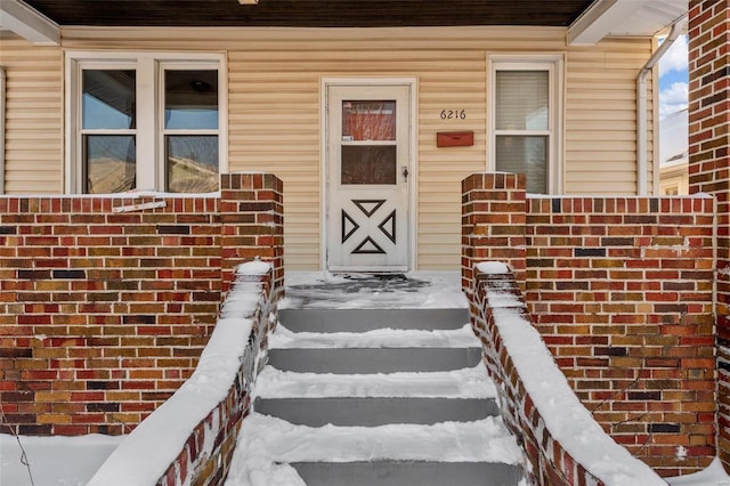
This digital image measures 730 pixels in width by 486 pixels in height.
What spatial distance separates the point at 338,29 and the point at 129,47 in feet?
7.33

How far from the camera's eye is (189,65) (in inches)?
213

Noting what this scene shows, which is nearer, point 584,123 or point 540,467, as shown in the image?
point 540,467

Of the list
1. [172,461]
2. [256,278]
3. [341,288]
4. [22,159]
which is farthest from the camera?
[22,159]

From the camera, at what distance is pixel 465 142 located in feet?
17.4

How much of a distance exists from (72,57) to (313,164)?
2.79 metres

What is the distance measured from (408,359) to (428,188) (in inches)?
108

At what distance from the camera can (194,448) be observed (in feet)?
6.36

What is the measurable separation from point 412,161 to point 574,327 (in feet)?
8.82

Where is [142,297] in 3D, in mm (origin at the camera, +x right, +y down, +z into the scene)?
(-1463, 355, 3271)

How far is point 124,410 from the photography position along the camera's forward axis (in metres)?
3.26

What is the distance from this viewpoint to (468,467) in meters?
2.35

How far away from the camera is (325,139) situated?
212 inches

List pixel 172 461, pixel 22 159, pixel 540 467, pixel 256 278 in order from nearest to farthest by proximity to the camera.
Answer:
pixel 172 461
pixel 540 467
pixel 256 278
pixel 22 159

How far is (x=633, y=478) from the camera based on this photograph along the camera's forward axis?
5.66 feet

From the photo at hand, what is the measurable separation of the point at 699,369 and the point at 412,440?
81.0 inches

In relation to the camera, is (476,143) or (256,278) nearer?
(256,278)

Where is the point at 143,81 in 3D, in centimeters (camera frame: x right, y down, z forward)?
(-236, -172, 531)

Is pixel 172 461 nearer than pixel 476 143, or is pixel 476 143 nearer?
pixel 172 461

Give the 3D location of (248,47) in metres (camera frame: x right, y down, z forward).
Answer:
(-1.25, -2.09, 5.33)

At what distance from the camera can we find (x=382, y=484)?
93.0 inches

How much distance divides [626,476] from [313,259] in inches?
158

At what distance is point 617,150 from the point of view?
17.7 ft
